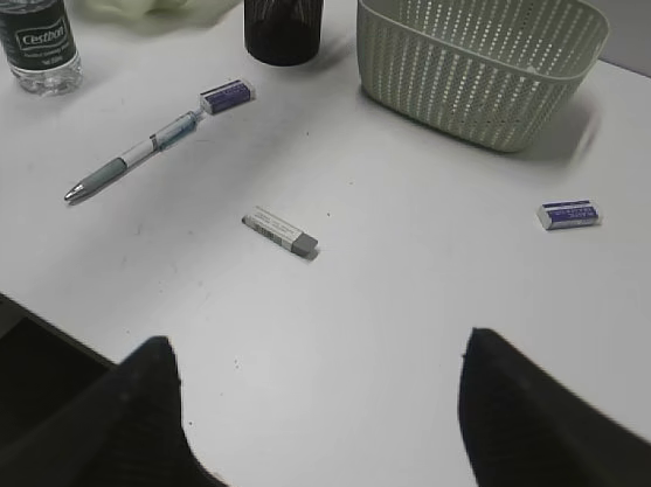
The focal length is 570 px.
### gripper left or right of the blue-and-white eraser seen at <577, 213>?
left

### Horizontally, does moving the gripper right lead away from the basket seen at <482, 70>? Reply YES or NO.
NO

### Down or up: in the picture, where is the blue-and-white eraser compared with the basket seen at <482, 70>?
down

